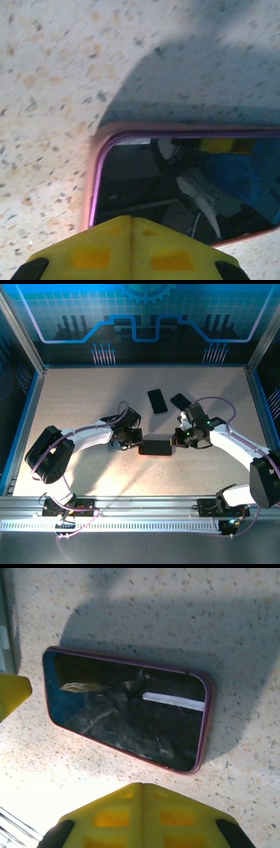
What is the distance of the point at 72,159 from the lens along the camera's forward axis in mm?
109

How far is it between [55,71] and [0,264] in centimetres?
8.4

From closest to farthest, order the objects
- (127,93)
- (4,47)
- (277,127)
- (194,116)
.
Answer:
(4,47) → (127,93) → (194,116) → (277,127)

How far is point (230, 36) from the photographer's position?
126mm

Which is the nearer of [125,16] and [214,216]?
[125,16]

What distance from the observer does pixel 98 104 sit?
106mm

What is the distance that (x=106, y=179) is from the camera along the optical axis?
108 millimetres

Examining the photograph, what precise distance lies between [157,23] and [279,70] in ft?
0.275

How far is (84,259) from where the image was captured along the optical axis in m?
0.067

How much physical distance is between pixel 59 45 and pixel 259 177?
0.440 ft

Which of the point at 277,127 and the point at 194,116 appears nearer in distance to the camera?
the point at 194,116

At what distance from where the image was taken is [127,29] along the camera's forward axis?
10.2 cm

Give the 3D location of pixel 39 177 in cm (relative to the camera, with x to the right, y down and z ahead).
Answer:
(-4.0, 1.5, 10.4)

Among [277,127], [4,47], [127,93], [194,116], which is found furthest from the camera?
[277,127]

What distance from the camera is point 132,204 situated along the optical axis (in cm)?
12.0

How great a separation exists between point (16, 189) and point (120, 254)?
57 millimetres

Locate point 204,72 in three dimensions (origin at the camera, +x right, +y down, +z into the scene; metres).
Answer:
(0.030, -0.032, 0.126)

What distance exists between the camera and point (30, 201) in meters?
0.106

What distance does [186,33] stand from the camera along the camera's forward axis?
11.5cm

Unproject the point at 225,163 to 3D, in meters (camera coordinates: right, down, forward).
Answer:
(0.045, 0.012, 0.142)

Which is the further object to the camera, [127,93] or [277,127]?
[277,127]

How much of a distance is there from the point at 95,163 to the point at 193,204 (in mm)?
65

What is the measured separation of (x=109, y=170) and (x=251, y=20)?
10.0cm
